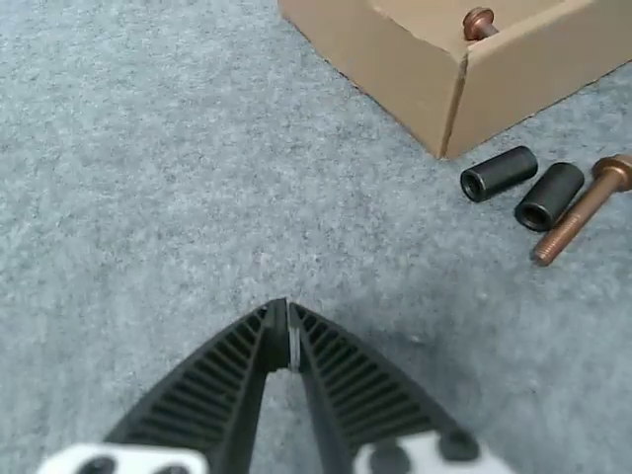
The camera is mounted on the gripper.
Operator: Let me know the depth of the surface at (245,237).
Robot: 22.6 centimetres.
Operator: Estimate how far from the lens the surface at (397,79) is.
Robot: Depth: 23.8 centimetres.
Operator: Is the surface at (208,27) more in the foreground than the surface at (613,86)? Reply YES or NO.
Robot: NO
